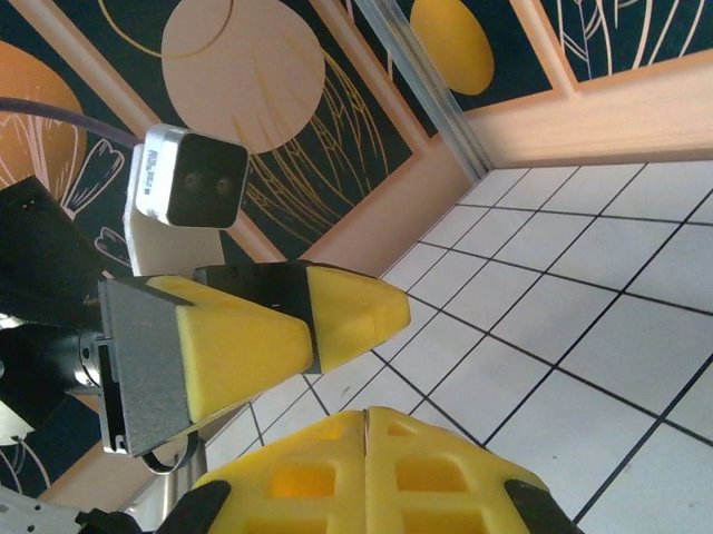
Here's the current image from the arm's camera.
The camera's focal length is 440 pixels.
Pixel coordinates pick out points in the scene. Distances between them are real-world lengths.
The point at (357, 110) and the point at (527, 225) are 359 millimetres apart.
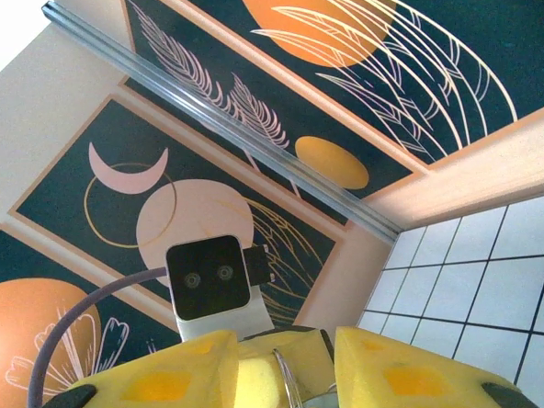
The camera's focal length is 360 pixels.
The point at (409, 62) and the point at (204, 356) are 478 millimetres apart.
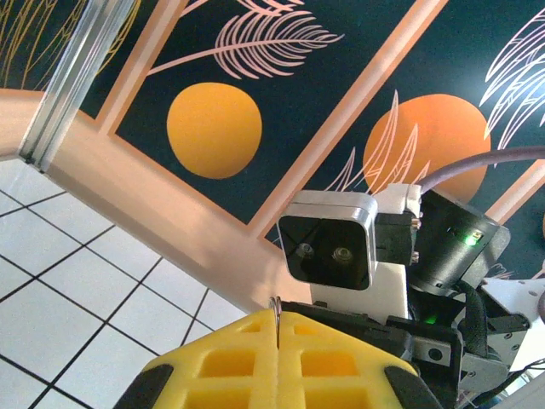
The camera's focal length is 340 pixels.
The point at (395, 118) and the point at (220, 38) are 337 millimetres apart.
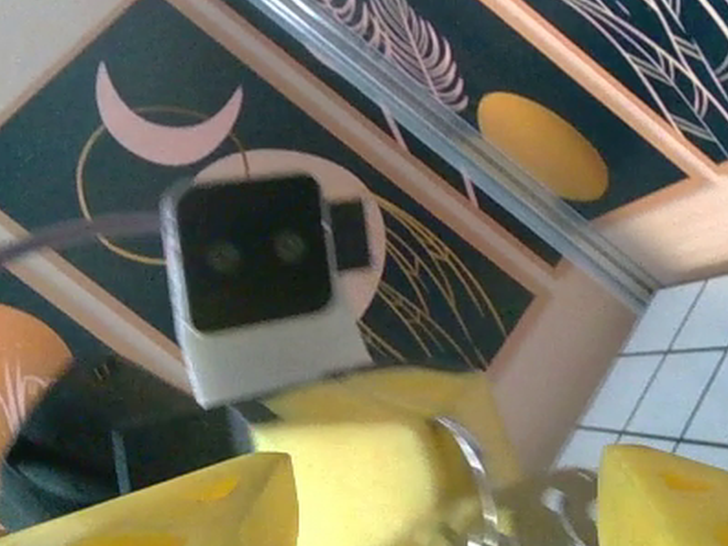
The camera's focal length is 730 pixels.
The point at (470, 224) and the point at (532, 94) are 211 millimetres apart.
